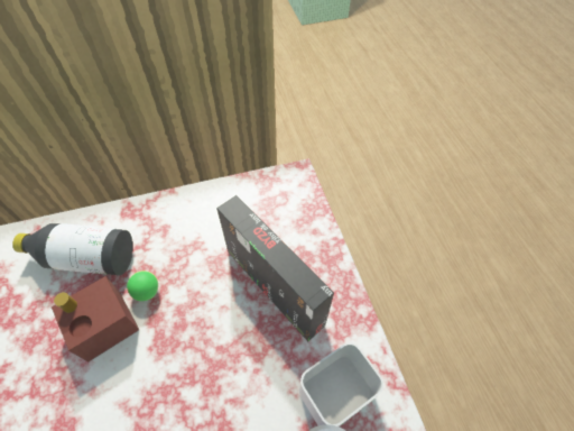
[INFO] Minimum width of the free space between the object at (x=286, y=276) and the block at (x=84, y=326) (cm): 16.4 centimeters
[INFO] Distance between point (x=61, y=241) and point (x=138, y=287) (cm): 12.9 centimeters
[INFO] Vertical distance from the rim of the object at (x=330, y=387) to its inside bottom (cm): 6.2 centimeters
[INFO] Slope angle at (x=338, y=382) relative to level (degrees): 0°
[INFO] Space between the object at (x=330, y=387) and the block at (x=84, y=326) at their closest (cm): 23.5 centimeters
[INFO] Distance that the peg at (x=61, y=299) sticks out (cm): 2.5 centimeters
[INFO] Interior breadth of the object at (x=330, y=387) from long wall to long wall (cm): 6.3 centimeters
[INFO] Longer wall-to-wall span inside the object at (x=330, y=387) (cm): 7.9 centimeters
